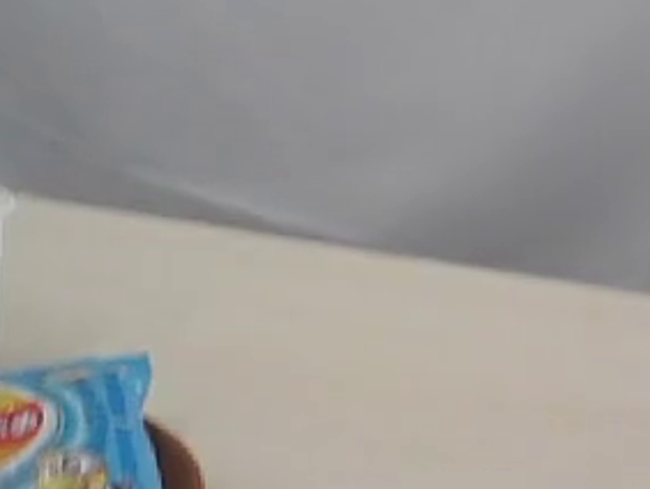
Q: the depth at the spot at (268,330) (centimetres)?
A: 60.1
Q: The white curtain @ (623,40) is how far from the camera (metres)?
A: 0.840
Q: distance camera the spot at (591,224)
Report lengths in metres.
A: 0.903
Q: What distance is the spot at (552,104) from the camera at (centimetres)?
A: 88.3
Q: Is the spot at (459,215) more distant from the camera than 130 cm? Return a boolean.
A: false
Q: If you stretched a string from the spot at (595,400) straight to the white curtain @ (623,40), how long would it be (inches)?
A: 14.6
